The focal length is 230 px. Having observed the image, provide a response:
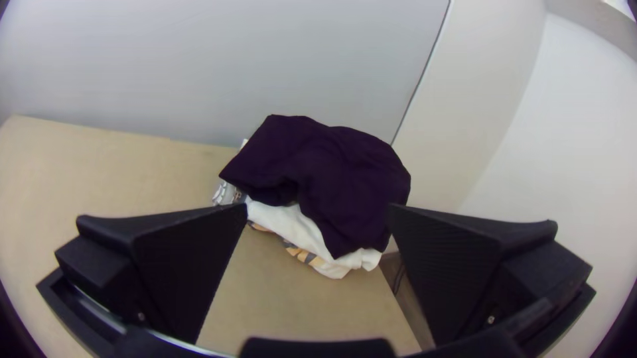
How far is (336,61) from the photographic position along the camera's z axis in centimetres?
57.2

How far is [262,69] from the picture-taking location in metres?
0.52

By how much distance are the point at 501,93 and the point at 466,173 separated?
0.52 metres

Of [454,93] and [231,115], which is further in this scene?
[454,93]

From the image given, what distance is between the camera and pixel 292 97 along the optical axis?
0.59 m

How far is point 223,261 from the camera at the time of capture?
0.08 m

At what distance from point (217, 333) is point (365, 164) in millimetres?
312

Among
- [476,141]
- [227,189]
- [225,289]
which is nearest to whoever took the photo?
[225,289]

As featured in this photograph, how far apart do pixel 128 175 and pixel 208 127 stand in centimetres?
25.9

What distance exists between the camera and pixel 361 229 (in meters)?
0.27

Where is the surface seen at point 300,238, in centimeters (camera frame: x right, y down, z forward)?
(-2.6, 12.1, 30.1)

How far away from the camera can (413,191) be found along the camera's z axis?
1.03 m

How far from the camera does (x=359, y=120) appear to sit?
701mm

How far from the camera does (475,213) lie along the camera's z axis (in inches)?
48.62

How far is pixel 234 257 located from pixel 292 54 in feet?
1.52

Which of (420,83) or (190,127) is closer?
(190,127)

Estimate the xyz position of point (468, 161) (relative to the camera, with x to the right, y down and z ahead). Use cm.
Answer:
(82.9, 5.3, 107.5)

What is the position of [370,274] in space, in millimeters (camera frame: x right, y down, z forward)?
(89, 212, 347)

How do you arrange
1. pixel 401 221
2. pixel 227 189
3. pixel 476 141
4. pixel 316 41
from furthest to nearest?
pixel 476 141
pixel 316 41
pixel 227 189
pixel 401 221

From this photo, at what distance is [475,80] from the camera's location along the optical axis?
76.6cm

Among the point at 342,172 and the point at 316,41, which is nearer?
the point at 342,172

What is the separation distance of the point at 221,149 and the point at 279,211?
0.929ft

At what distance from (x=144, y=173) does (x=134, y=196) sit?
0.225 ft
